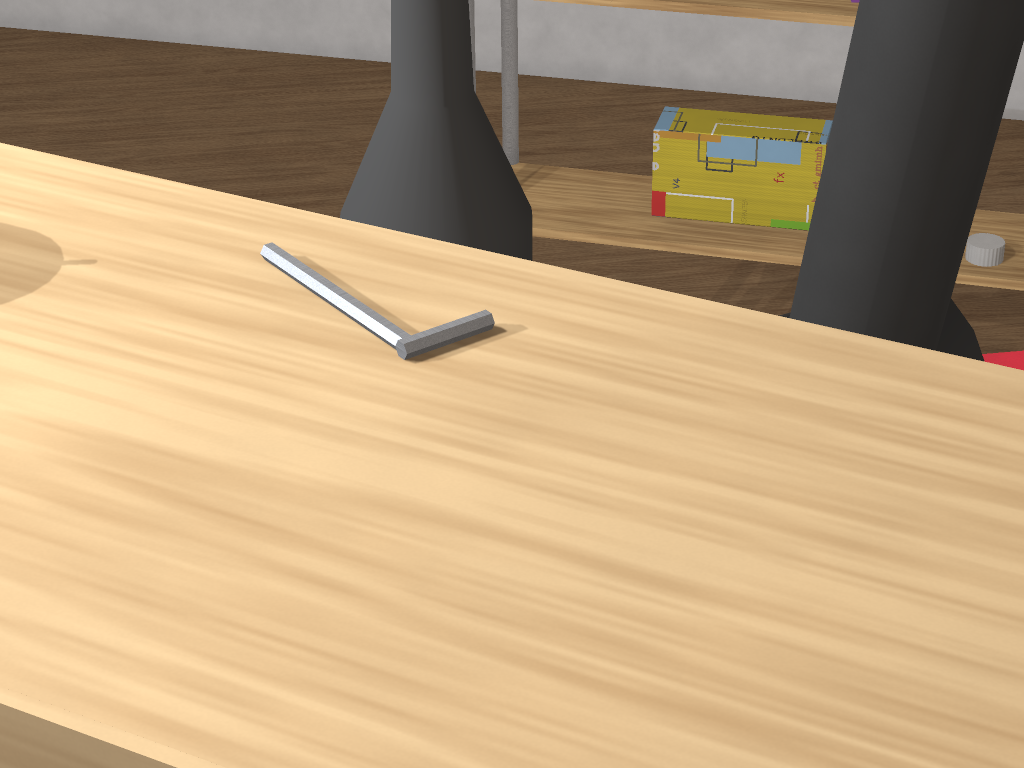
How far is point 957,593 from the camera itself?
0.410 metres

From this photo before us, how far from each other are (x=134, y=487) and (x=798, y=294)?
0.434m

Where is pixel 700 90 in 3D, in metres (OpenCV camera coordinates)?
(0.336, -0.524, 3.675)

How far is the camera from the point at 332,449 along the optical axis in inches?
18.14

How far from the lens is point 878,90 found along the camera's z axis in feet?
2.447

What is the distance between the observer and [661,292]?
52.6cm

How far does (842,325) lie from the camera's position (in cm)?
81.0

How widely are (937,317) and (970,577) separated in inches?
16.16

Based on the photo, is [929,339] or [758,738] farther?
[929,339]

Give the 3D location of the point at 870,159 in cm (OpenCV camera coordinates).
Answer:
(13.3, -8.3, 76.2)

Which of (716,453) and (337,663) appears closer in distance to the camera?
(337,663)

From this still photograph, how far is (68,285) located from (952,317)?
0.435 metres

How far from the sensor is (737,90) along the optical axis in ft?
11.994

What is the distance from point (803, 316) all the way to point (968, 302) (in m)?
2.195

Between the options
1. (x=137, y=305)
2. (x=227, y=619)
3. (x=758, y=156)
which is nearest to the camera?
(x=227, y=619)

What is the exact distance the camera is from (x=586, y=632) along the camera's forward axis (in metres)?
0.400

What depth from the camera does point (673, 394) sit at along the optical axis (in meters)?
0.481
